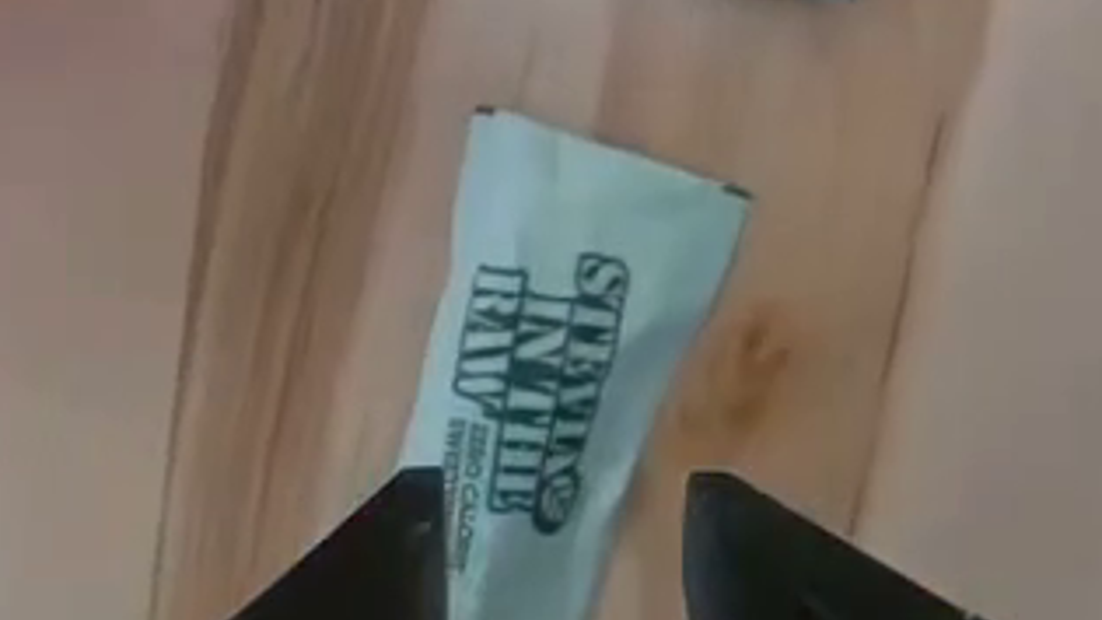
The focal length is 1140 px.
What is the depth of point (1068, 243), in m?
0.134
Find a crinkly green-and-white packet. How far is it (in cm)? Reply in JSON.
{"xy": [592, 236], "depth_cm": 13.1}
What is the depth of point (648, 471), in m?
0.137
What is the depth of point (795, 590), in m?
0.079
